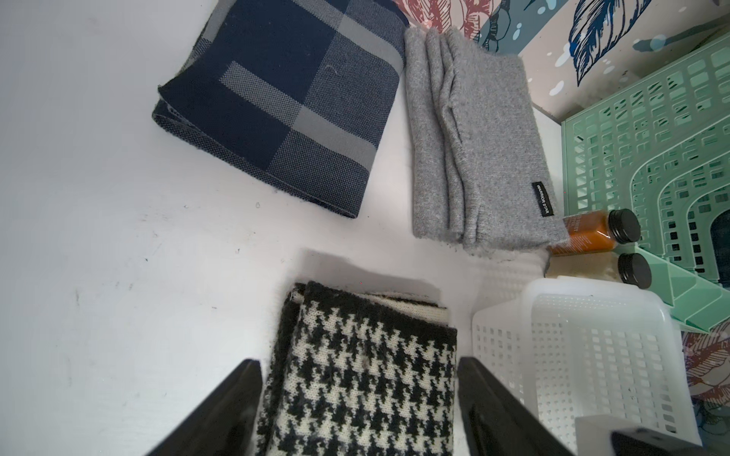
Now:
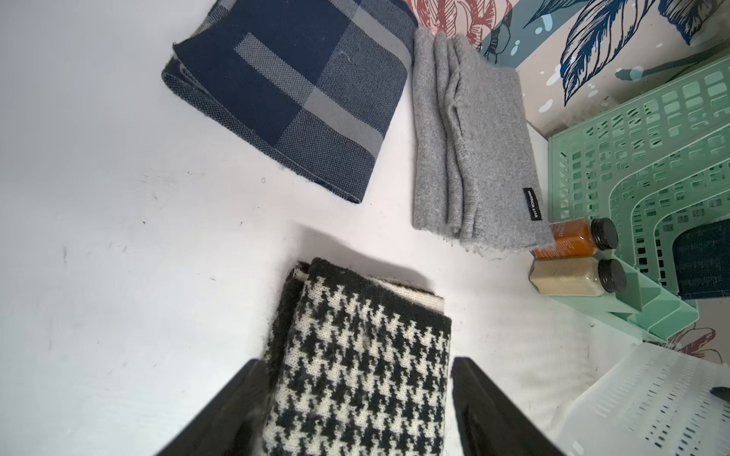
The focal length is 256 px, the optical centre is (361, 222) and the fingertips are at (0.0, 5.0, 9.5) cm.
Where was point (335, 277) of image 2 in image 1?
[329, 300]
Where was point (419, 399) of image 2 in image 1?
[423, 415]
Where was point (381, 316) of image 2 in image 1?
[381, 333]
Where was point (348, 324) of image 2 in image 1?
[345, 346]
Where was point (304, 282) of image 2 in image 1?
[300, 306]
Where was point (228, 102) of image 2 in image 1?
[217, 134]
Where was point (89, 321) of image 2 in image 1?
[102, 357]
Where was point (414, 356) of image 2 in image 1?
[417, 372]
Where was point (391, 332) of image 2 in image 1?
[391, 349]
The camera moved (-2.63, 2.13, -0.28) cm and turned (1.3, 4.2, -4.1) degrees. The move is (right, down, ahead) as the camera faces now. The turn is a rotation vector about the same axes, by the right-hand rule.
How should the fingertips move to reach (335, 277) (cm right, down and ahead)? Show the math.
In image 1: (329, 300)
Lens distortion: small
Without the rotation = (329, 300) rotated by (-1.3, -4.2, 4.1) degrees = (304, 304)
Shift in x = 304 − 335 = -31 px
Pixels from centre = 304 − 361 = -57 px
Depth = (focal length × move right − pixels from centre × move ahead) / shift = (256 × (-2.63) − (-57) × (-0.28)) / (-31) = (-673.28 − 15.96) / (-31) = -689.24 / (-31) = 22.2 cm
Right of the camera ≈ -2.2 cm
Down from the camera ≈ 4.4 cm
Offset = (right, down, depth) − fingertips = (-2.2, 4.4, 22.2) − (0.0, 5.0, 9.5) = (-2.2, -0.6, 12.7) cm
Would the fingertips close on that exact spot? no
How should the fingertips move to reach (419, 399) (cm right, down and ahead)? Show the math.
In image 1: (423, 415)
Lens distortion: small
Without the rotation = (423, 415) rotated by (-1.3, -4.2, 4.1) degrees = (390, 425)
Shift in x = 390 − 419 = -29 px
Pixels from centre = 390 − 361 = 29 px
Depth = (focal length × move right − pixels from centre × move ahead) / shift = (256 × (-2.63) − 29 × (-0.28)) / (-29) = (-673.28 − (-8.12)) / (-29) = -665.16 / (-29) = 22.9 cm
Right of the camera ≈ 5.2 cm
Down from the camera ≈ 14.8 cm
Offset = (right, down, depth) − fingertips = (5.2, 14.8, 22.9) − (0.0, 5.0, 9.5) = (5.2, 9.8, 13.4) cm
Would the fingertips close on that exact spot? no
